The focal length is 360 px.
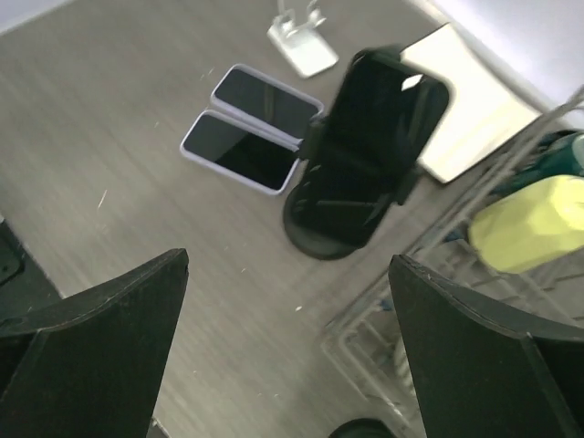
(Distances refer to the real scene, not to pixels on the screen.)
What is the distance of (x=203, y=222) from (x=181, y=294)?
0.314m

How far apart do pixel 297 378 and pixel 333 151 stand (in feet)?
0.855

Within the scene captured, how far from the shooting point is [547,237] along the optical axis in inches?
13.38

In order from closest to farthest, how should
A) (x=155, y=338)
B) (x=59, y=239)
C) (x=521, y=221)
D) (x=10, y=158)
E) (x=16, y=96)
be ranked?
(x=155, y=338)
(x=521, y=221)
(x=59, y=239)
(x=10, y=158)
(x=16, y=96)

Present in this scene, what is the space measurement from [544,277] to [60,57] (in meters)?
0.732

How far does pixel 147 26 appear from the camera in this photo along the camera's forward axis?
546 mm

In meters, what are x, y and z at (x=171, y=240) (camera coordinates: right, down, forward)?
(-0.149, 0.027, 0.436)

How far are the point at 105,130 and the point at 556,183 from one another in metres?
0.530

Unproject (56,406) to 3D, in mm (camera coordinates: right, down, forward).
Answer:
(-47, 37, 70)

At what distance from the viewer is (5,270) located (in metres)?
0.402

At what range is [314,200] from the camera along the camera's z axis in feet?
0.994

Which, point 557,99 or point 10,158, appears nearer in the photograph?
point 10,158

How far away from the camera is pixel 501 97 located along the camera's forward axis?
0.543 m

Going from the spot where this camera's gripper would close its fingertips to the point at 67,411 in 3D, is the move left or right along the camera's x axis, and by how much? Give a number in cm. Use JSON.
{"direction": "left", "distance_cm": 4.4}

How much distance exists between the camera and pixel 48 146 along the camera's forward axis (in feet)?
1.519

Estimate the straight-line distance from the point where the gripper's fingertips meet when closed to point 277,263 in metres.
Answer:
0.292

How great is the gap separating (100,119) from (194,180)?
0.159 meters

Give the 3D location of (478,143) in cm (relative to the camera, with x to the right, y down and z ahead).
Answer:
(26.6, -10.8, 51.0)

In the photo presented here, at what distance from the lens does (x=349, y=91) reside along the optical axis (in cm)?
24.9

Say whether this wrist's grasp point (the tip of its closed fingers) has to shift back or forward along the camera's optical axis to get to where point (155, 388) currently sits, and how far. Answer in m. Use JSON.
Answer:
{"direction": "back", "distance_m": 0.032}

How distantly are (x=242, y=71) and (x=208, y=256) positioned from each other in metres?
0.276

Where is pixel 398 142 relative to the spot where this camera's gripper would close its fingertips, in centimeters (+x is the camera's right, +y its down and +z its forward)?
(7.9, -7.3, 11.0)

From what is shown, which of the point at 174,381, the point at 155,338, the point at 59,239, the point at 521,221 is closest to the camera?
the point at 155,338

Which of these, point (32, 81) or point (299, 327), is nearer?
point (299, 327)

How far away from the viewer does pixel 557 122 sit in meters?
0.565

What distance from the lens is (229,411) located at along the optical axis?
37.8 cm
